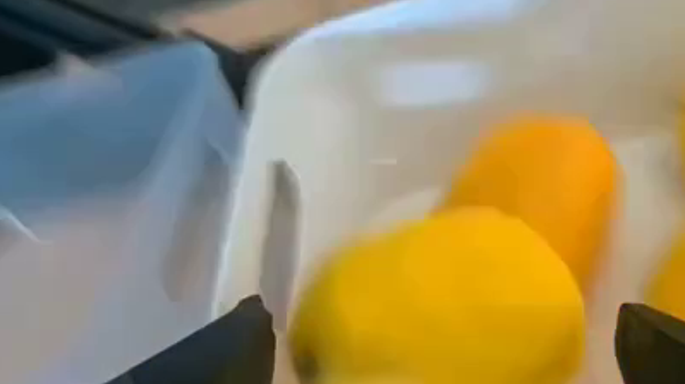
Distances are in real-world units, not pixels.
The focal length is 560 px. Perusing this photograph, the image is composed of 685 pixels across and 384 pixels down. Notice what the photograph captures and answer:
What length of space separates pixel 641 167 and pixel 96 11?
0.236 metres

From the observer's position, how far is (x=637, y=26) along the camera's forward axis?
0.580 ft

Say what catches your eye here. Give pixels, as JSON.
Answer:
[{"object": "yellow fruit", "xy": [440, 326]}]

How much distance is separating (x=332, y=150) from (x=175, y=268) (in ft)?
0.333

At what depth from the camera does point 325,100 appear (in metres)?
0.195

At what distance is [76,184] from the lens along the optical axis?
29.8cm

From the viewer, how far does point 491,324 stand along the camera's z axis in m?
0.120

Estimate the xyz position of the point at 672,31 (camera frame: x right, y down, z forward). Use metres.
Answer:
(0.109, -0.053, 0.176)

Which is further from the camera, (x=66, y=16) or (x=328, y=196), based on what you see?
(x=66, y=16)

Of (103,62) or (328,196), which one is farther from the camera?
(103,62)

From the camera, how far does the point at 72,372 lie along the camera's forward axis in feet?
0.763

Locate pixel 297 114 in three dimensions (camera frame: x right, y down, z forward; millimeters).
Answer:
(-14, -25, 187)

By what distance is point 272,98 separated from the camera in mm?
184

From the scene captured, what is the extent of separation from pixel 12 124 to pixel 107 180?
4.7cm

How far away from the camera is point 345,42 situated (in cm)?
18.9

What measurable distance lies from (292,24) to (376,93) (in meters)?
0.208

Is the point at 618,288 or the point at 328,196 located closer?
the point at 618,288

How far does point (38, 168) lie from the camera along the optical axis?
290 mm
